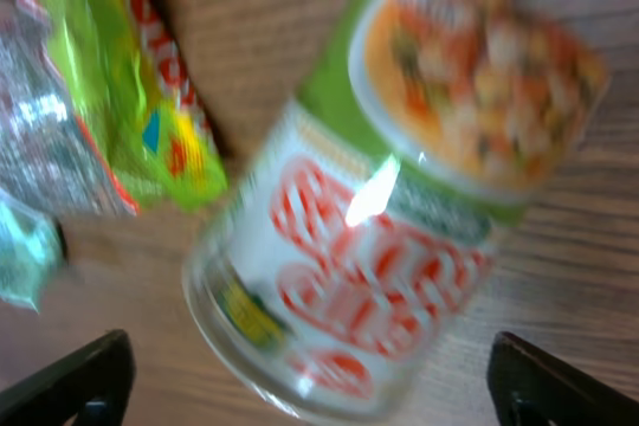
What's the lateral misalignment of the snack packet at 90,77 relative to the jaws (millimeters)? Left by 89 mm.
Tool tip moves 200 mm along its heading. Still short of the snack packet at 90,77 afterwards? No.
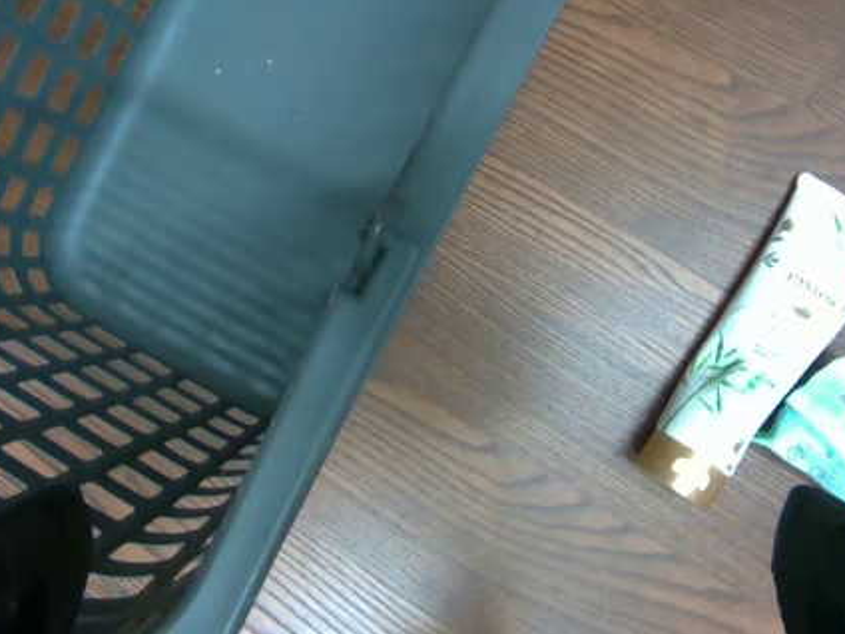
What's the lateral misalignment of the basket at 138,132 relative to the jaws (millimeters)? Left by 206 mm.
Tool tip moves 200 mm along its heading. Still short of the basket at 138,132 afterwards? Yes.
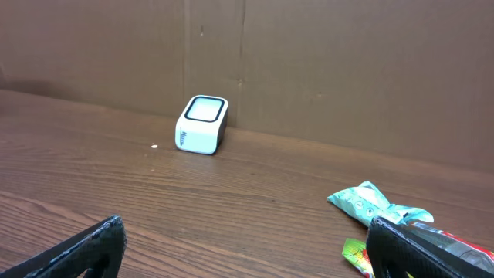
What's the lateral misalignment of the teal packet at 360,200 relative to the jaws (millimeters)? Right by 166 mm.
Tool tip moves 500 mm along its heading. Still short of the teal packet at 360,200 afterwards? No.
